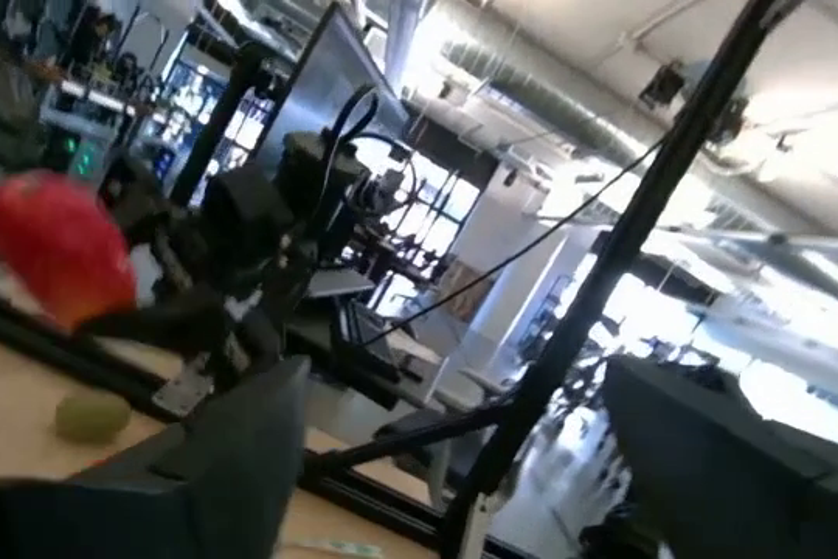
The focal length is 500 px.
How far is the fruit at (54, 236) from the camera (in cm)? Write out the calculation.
Physical span ≈ 7.5 cm
Edges: (12, 176), (106, 311)
Apparent span = sqrt((106 - 12)^2 + (311 - 176)^2) = 165 px
Depth = focal length * physical span / apparent span = 500 * 7.5 / 165 = 22.7 cm
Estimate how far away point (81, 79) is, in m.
4.48
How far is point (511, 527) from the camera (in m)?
2.90
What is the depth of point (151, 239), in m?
0.35
